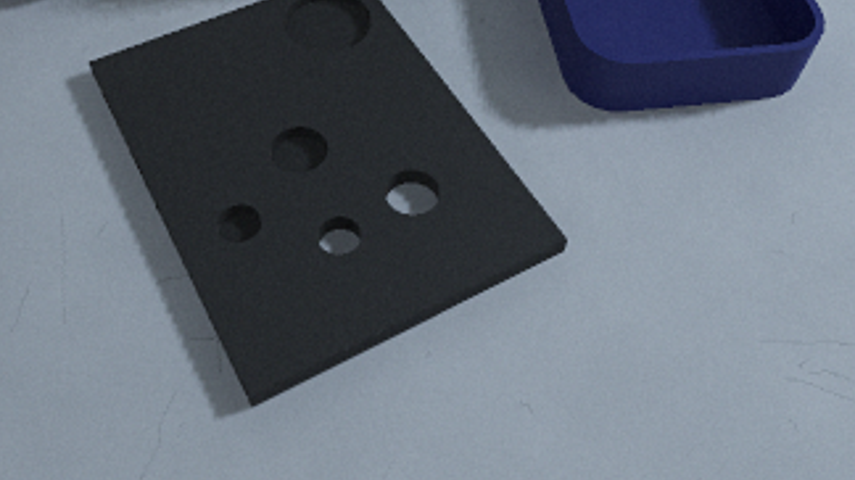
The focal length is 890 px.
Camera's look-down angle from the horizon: 58 deg
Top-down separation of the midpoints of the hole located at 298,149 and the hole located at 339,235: 41 millimetres
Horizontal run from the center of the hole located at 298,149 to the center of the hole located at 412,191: 46 millimetres
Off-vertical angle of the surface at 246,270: 90 deg
